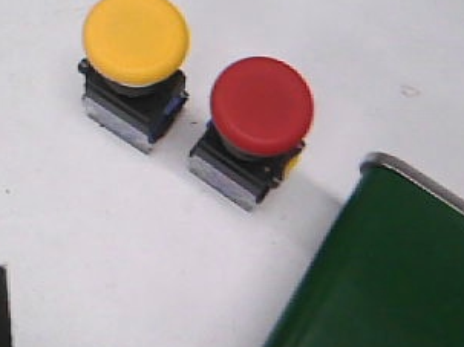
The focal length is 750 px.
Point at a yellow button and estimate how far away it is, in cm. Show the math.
Pixel: (137, 34)
Endpoints: (88, 14), (181, 61)
Apparent span = √((181 − 88)² + (61 − 14)²) = 104 px
Physical span ≈ 3.7 cm
Depth = focal length × physical span ÷ apparent span = 750 × 3.7 ÷ 104 = 26.7 cm
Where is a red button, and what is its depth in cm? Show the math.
Pixel: (259, 95)
Endpoints: (212, 106), (313, 106)
Apparent span = 313 − 212 = 101 px
Physical span ≈ 3.6 cm
Depth = focal length × physical span ÷ apparent span = 750 × 3.6 ÷ 101 = 26.7 cm
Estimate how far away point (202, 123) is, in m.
0.339
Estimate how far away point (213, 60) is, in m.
0.352
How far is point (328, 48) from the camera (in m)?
0.364
